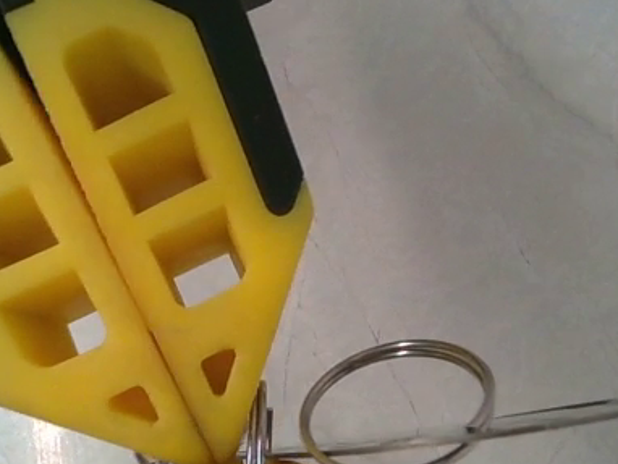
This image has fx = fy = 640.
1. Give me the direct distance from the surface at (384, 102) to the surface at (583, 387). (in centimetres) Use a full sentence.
In the real scene, the surface at (384, 102) and the surface at (583, 387) are separated by 16.5 centimetres, point to point.
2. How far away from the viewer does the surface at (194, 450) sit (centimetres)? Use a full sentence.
The camera is separated from the surface at (194, 450) by 8.1 centimetres.
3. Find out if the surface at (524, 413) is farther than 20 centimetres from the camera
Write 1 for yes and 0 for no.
1
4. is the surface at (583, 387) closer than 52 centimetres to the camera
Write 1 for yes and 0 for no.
1
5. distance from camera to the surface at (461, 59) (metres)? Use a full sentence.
From where the picture was taken, the surface at (461, 59) is about 0.344 metres away.
